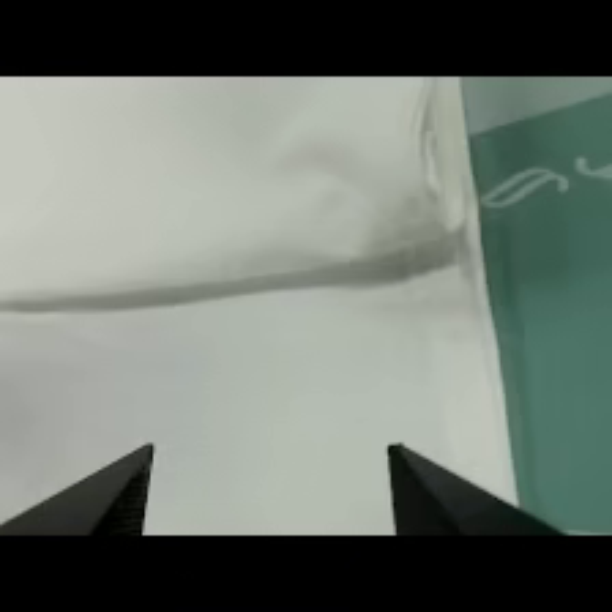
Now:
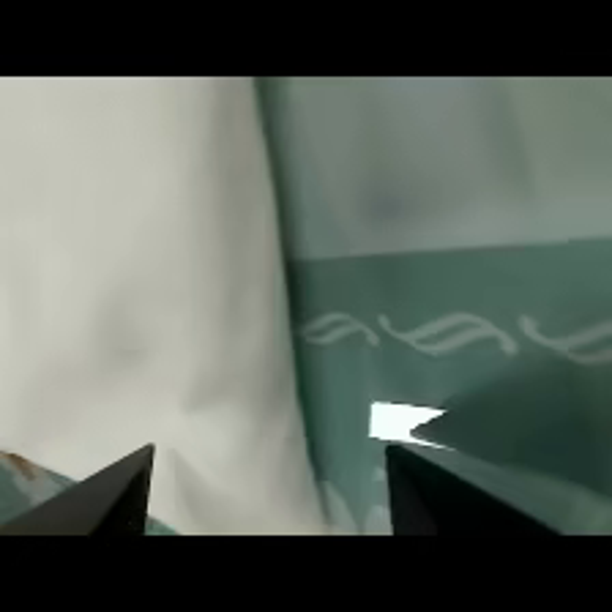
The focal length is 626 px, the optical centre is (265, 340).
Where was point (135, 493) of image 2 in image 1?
on the gripper
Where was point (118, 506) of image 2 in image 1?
on the gripper
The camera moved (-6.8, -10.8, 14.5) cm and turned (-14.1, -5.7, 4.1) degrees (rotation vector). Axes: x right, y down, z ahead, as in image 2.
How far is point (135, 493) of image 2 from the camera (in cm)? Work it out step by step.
Match in image 1: it moves with the camera, so can't triangulate
Estimated depth ≈ 17.2 cm
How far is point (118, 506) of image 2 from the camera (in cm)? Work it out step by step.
Match in image 1: it moves with the camera, so can't triangulate
Estimated depth ≈ 15.9 cm
